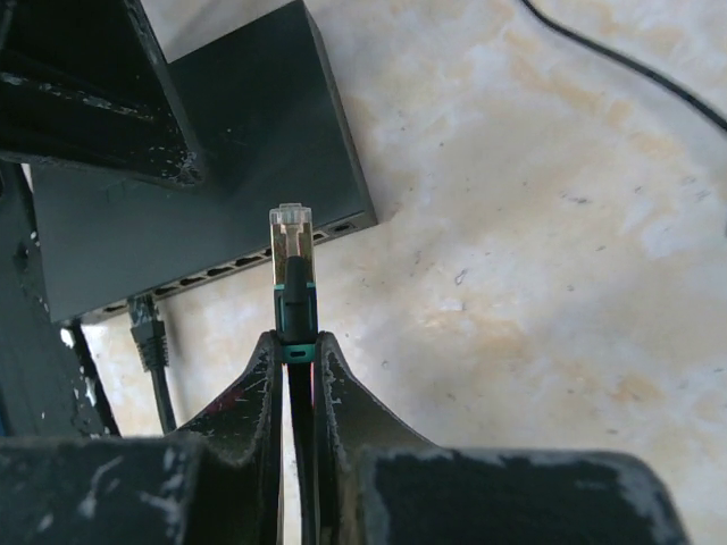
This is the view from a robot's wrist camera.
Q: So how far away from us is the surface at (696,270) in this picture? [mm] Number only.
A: 182
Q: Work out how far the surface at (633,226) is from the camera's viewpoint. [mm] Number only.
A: 189
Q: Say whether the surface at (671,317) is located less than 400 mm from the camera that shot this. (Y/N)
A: Y
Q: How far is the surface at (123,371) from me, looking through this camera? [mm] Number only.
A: 234
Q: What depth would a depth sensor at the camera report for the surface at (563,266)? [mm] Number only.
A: 193
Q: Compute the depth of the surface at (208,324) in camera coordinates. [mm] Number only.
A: 226
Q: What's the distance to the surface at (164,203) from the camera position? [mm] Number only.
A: 210
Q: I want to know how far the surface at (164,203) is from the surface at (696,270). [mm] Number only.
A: 209
